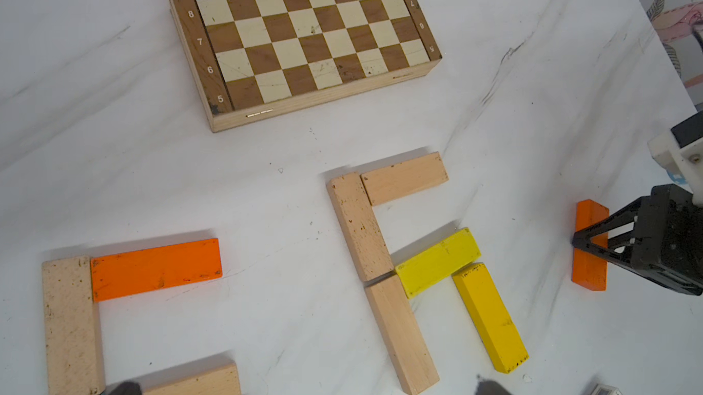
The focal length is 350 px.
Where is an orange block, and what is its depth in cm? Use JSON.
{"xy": [128, 274], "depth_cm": 25.1}
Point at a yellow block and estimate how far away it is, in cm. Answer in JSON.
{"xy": [473, 280], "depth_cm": 32.3}
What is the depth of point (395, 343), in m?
0.29
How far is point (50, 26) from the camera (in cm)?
29.1
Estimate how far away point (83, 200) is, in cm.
26.7
